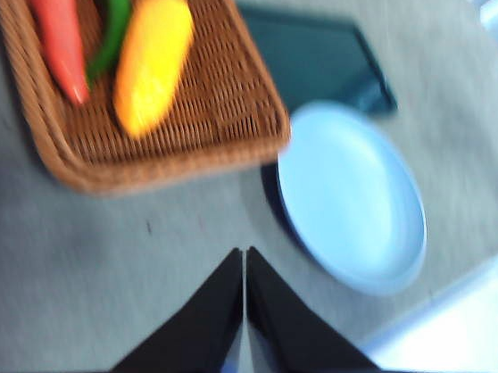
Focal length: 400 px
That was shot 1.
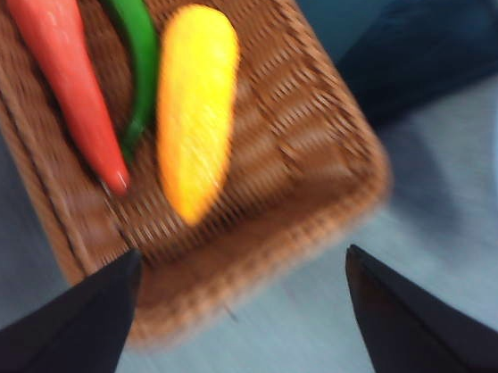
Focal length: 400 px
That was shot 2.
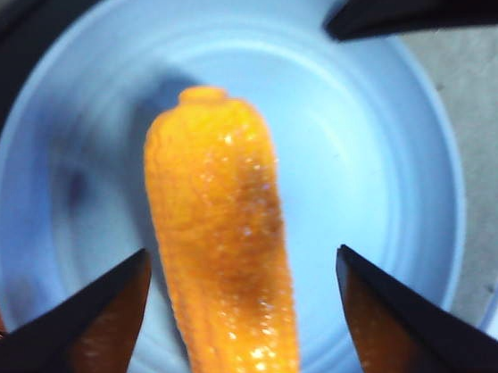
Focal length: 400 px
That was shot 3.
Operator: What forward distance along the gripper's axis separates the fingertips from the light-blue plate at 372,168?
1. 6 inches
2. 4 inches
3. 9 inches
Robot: 1. 6 inches
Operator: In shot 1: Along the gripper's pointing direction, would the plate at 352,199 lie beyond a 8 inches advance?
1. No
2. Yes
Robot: 2. Yes
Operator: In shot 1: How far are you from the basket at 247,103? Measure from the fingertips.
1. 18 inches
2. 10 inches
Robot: 2. 10 inches
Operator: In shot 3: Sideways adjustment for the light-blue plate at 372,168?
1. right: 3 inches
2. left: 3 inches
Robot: 1. right: 3 inches
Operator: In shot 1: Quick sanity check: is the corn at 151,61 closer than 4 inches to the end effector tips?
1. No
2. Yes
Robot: 1. No
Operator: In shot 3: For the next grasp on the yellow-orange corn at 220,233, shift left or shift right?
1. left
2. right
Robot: 1. left
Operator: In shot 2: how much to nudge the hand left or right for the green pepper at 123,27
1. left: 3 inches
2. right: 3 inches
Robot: 1. left: 3 inches
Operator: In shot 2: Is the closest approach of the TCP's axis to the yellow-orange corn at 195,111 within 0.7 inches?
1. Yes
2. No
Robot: 2. No
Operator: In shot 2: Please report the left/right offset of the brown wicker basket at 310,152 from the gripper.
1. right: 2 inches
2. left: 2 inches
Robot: 1. right: 2 inches
